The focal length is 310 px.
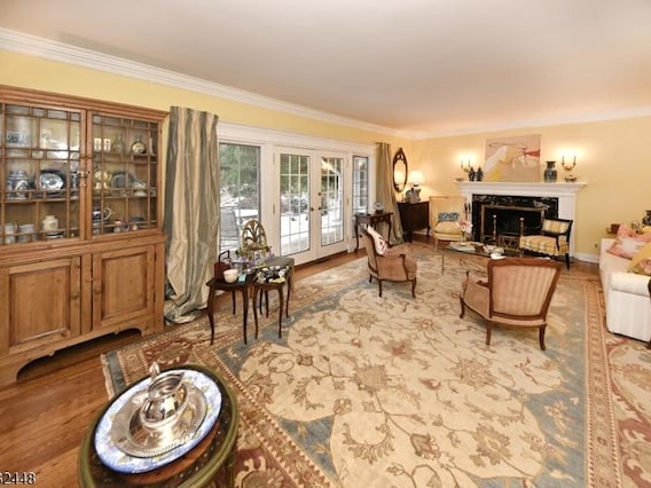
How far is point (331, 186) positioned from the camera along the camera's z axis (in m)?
6.18

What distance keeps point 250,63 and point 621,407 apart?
4340 millimetres

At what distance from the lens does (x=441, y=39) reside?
266cm

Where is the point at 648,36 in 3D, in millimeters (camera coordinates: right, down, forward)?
(2778, -1789, 2507)

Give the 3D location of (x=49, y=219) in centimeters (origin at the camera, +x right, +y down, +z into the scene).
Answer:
(-238, -21, 280)

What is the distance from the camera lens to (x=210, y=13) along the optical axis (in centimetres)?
237

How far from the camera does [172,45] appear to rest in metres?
2.94

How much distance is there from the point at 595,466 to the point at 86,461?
239 cm

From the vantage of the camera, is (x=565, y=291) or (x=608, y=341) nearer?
(x=608, y=341)

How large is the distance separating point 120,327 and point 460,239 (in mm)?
5602

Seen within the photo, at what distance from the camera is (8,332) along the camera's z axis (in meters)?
2.46

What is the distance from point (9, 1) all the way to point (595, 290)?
6.71 meters

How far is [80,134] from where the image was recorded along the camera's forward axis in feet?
9.17

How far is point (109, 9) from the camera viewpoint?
238cm

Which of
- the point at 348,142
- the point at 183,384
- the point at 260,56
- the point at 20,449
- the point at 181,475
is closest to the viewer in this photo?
the point at 181,475

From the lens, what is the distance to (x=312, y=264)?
573 centimetres

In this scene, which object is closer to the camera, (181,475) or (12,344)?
(181,475)

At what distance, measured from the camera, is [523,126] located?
610cm

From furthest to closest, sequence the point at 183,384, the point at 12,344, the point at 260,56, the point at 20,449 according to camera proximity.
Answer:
1. the point at 260,56
2. the point at 12,344
3. the point at 20,449
4. the point at 183,384

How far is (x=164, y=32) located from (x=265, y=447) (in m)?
3.28

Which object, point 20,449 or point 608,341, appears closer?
point 20,449

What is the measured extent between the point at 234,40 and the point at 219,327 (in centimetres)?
277

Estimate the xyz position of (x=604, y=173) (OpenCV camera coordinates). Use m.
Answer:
(5.03, -1.27, 5.29)
